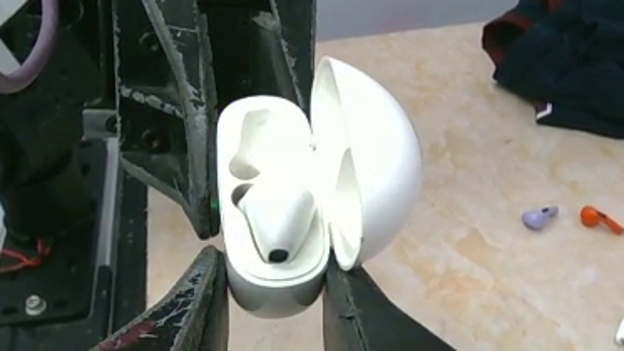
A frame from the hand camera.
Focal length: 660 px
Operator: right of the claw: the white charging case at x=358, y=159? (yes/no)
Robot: Yes
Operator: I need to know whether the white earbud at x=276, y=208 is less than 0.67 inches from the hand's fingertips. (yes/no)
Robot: No
